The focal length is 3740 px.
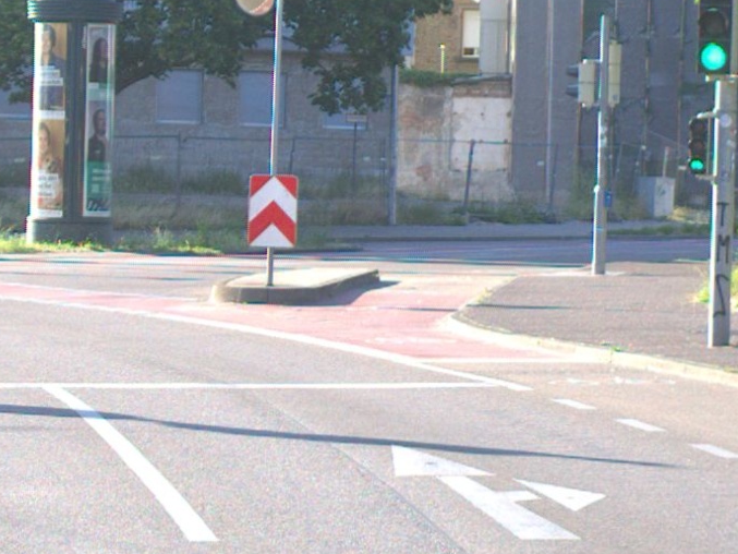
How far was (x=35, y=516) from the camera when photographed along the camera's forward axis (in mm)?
16090

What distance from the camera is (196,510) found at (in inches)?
639

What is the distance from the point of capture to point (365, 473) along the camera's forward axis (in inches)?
723

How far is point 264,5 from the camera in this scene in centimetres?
7597

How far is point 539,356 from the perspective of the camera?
29.5m

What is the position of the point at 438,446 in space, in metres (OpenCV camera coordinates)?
(0.38, 0.90, 20.06)

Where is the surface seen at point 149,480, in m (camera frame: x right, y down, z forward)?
(-1.05, 0.97, 17.87)

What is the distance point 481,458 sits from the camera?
763 inches

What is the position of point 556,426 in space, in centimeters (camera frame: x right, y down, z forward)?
(109, 86, 2176)

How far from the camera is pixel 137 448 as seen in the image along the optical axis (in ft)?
64.4

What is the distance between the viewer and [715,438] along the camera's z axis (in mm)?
20937

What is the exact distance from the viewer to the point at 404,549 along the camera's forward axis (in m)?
14.8
